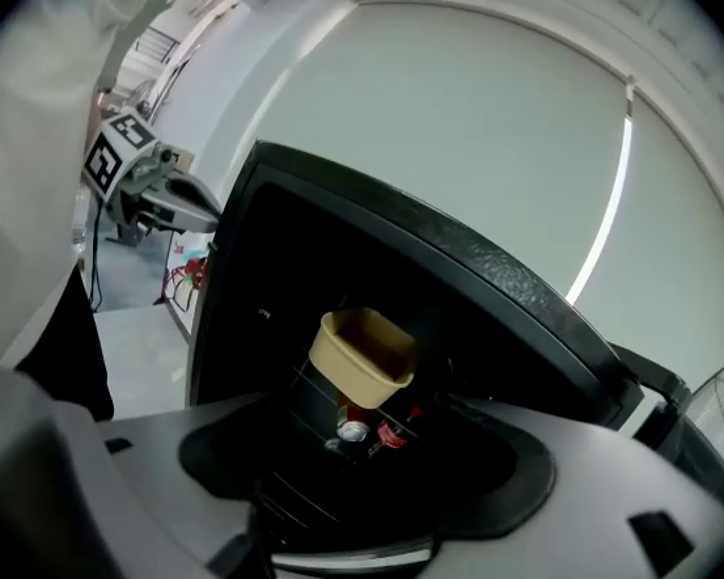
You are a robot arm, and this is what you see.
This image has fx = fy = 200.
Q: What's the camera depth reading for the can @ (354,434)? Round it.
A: Somewhere near 0.33 metres.
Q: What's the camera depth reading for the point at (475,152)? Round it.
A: Somewhere near 0.50 metres.
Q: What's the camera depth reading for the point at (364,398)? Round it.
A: Somewhere near 0.18 metres.
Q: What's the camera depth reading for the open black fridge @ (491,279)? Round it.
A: Somewhere near 0.10 metres.
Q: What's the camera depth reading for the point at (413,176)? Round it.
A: Somewhere near 0.57 metres.
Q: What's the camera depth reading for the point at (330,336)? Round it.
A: Somewhere near 0.19 metres.
